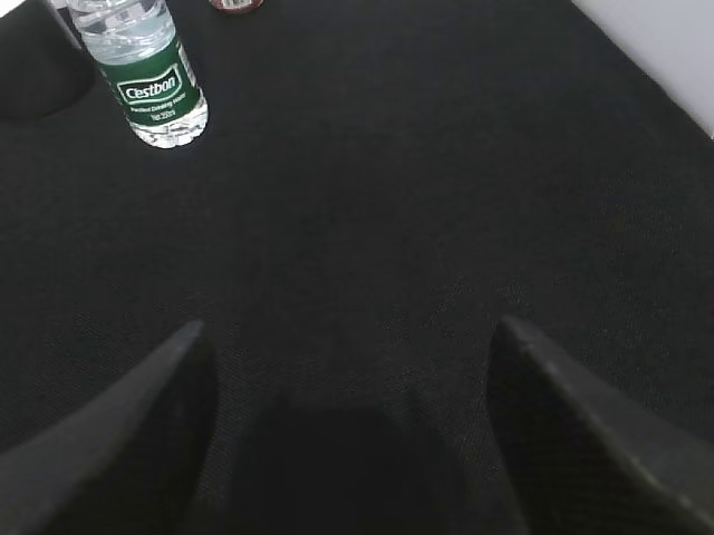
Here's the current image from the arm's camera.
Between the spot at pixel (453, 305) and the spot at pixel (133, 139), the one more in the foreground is the spot at pixel (453, 305).
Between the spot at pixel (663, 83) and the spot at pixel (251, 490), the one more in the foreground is the spot at pixel (251, 490).
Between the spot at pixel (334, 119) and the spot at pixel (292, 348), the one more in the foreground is the spot at pixel (292, 348).
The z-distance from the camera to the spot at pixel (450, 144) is 0.38 m.
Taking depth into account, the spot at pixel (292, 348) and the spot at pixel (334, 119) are 0.18 m apart.
